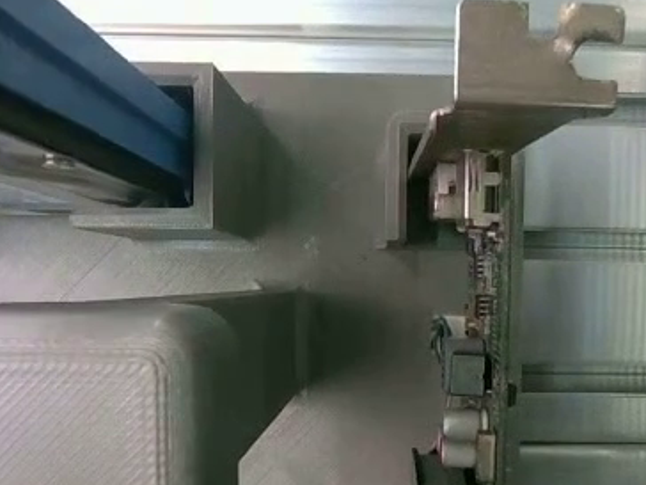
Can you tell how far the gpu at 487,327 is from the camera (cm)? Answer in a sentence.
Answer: The z-distance from the camera to the gpu at 487,327 is 13.1 cm.
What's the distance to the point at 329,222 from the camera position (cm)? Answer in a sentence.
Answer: The range from the camera to the point at 329,222 is 20.2 cm.
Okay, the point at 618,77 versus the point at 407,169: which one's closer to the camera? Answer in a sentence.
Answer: Measured from the camera, the closer of the point at 618,77 and the point at 407,169 is the point at 407,169.
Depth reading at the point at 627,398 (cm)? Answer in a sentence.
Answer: The camera is separated from the point at 627,398 by 19.6 cm.
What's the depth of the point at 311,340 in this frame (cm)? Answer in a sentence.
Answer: From the viewpoint of this photo, the point at 311,340 is 20.1 cm away.
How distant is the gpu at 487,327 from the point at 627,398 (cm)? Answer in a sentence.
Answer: A straight line from the point at 627,398 to the gpu at 487,327 would be 9.3 cm long.
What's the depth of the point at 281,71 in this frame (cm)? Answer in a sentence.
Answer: Along the camera's viewing axis, the point at 281,71 is 20.7 cm out.
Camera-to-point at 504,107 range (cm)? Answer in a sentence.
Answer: The depth at the point at 504,107 is 8.2 cm.
